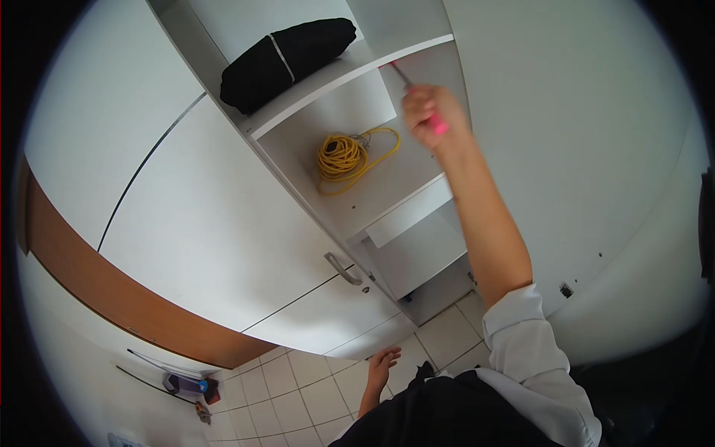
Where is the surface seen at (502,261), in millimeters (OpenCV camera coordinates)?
(154, 41, 223)

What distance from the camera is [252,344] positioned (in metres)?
1.39

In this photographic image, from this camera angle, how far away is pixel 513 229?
0.23 m

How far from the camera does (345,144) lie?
0.64m

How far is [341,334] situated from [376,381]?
38.4cm

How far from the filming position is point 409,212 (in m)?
0.57

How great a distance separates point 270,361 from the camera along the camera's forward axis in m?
1.46

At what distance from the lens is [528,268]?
0.735 feet

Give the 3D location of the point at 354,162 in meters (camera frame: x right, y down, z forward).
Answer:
(-0.036, -0.182, 0.650)

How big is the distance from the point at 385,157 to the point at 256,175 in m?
0.44

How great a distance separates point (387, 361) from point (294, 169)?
2.033 ft

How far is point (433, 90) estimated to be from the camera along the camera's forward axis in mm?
225

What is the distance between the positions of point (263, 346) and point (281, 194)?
1.64 m

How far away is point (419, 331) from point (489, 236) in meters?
1.21

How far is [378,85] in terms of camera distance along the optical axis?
70.5cm

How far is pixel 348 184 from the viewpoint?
0.64m

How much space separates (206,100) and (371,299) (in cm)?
66.0

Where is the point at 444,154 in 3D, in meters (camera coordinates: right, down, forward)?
(0.086, -0.077, 0.233)
